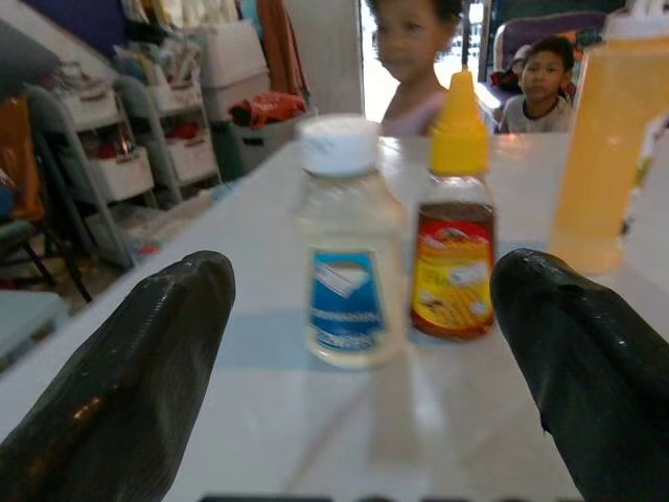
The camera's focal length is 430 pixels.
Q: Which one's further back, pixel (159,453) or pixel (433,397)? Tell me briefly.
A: Pixel (433,397), it's more distant.
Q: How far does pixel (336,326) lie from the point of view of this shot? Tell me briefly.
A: 26.1 centimetres.
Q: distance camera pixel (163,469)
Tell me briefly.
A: Pixel (163,469) sits about 6.8 centimetres away.
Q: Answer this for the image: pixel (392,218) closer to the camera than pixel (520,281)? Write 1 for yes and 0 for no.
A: 0
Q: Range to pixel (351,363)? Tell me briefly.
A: The depth is 26.7 centimetres.
